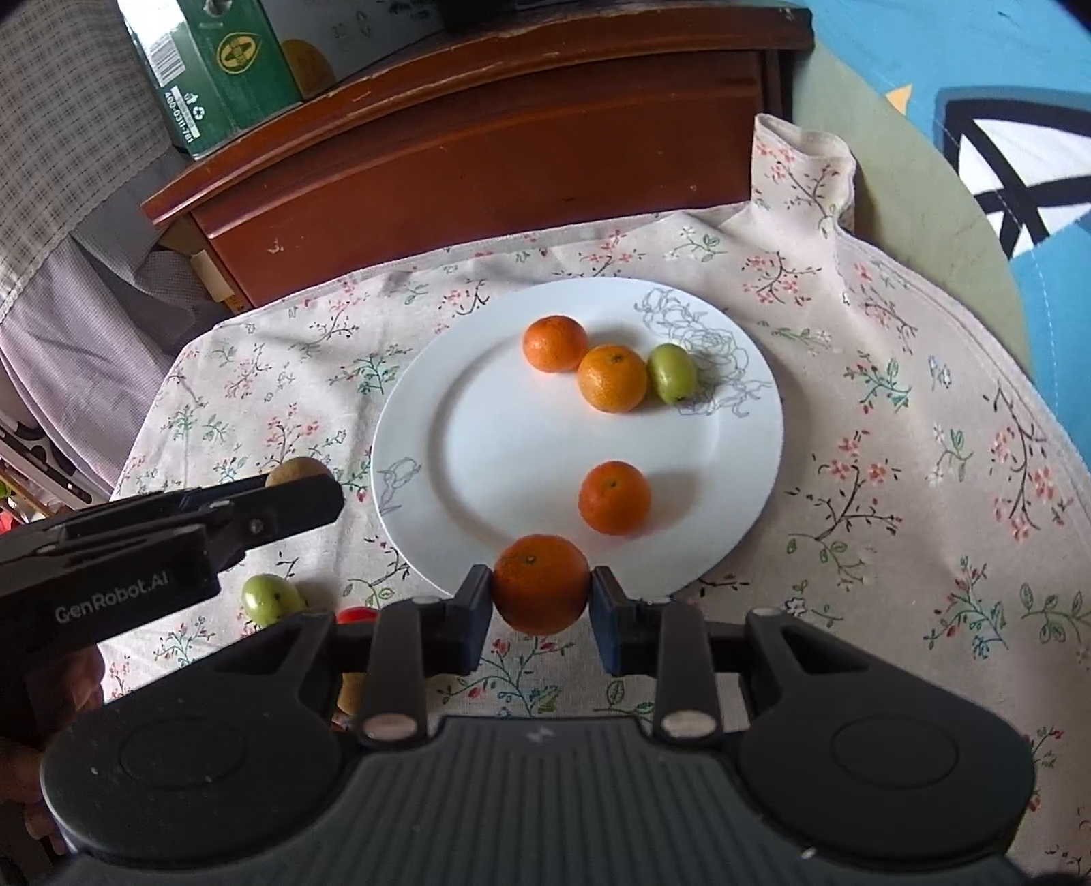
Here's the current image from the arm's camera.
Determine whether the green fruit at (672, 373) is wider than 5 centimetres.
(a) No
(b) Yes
a
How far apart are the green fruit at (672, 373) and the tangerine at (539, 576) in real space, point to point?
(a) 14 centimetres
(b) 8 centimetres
a
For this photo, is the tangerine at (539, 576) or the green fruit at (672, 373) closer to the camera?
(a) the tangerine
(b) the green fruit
a
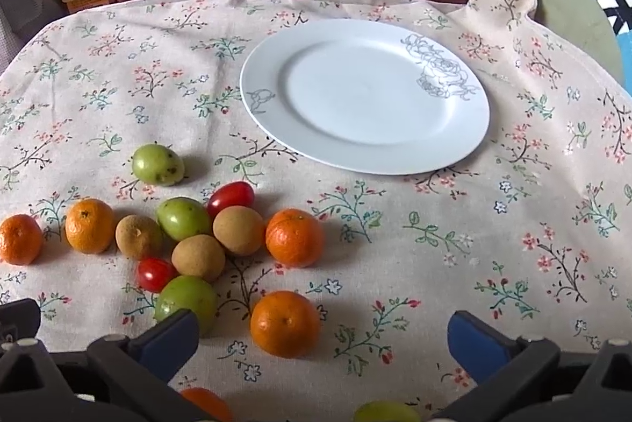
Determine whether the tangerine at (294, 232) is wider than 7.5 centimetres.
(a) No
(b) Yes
a
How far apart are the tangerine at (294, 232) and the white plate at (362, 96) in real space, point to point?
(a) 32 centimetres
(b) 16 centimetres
b
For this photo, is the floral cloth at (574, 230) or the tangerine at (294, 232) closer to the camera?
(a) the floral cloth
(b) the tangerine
b
